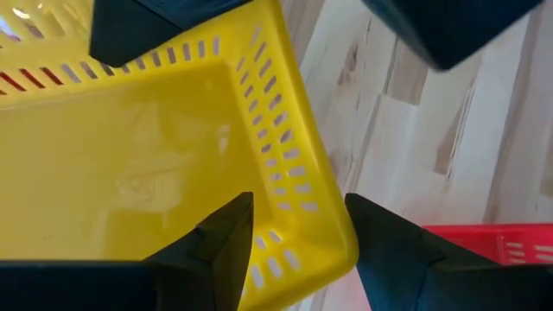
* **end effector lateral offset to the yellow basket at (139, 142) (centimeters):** left by 11.1
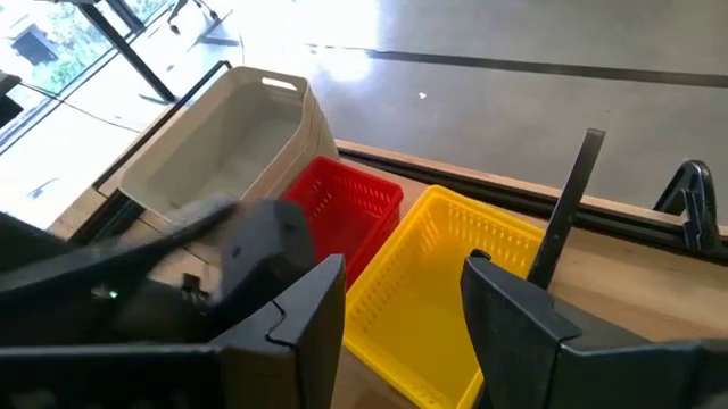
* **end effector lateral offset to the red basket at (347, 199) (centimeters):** left by 4.0
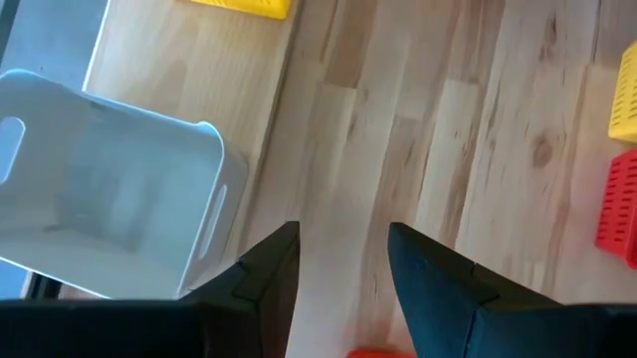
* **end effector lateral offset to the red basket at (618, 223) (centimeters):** right by 25.1
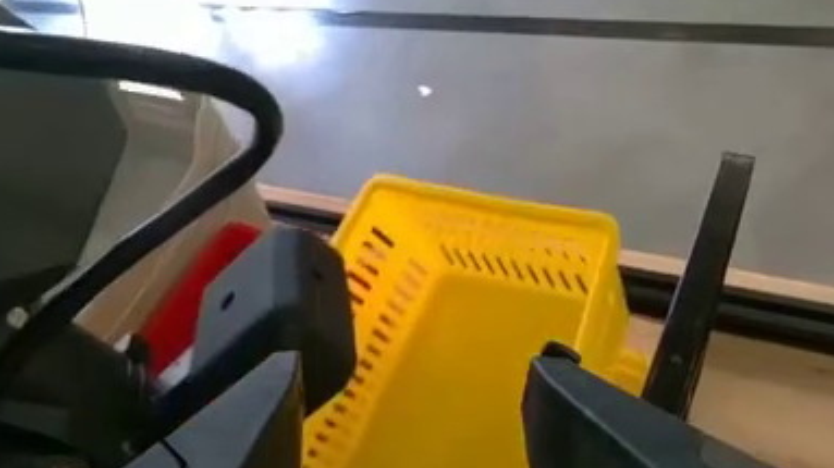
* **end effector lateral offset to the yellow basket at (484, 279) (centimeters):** right by 6.2
